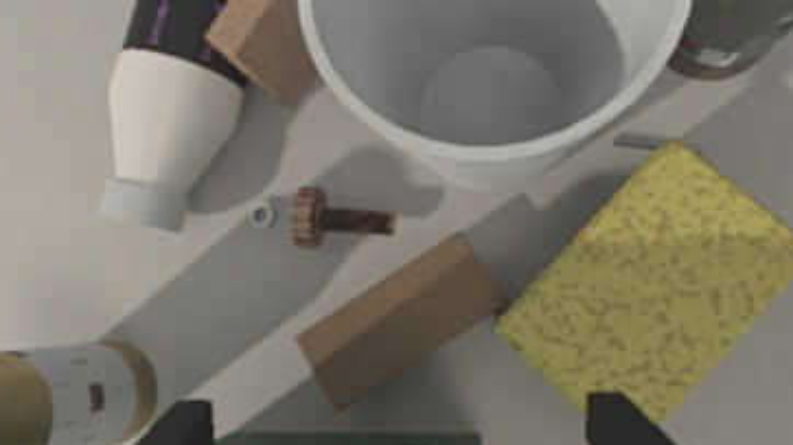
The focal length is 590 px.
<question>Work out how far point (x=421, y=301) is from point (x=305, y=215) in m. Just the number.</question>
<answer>0.05</answer>
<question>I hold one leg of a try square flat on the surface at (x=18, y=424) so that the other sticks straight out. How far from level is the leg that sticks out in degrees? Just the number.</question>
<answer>21</answer>
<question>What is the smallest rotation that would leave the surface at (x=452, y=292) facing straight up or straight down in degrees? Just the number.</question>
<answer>0</answer>
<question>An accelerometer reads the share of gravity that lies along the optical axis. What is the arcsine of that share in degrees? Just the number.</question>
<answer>78</answer>
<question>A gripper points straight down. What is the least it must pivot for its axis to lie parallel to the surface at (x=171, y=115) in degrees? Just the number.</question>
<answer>52</answer>
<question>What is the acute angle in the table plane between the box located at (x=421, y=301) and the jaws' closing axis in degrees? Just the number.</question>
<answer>31</answer>
